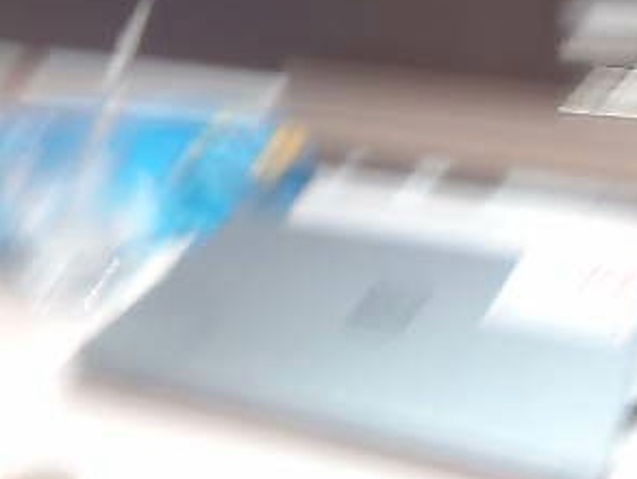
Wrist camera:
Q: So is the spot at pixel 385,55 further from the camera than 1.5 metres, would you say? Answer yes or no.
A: No.
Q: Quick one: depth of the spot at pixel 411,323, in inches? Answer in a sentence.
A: The range from the camera to the spot at pixel 411,323 is 24.3 inches.
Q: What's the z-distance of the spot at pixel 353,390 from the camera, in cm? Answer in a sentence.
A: The estimated depth of the spot at pixel 353,390 from the camera is 56.3 centimetres.
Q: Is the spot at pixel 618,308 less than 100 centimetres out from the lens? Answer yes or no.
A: Yes.
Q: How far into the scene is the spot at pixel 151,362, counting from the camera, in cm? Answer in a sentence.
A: Along the camera's viewing axis, the spot at pixel 151,362 is 60.9 centimetres out.
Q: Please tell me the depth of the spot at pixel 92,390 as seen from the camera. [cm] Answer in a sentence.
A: The spot at pixel 92,390 appears at a camera distance of 61.9 centimetres.
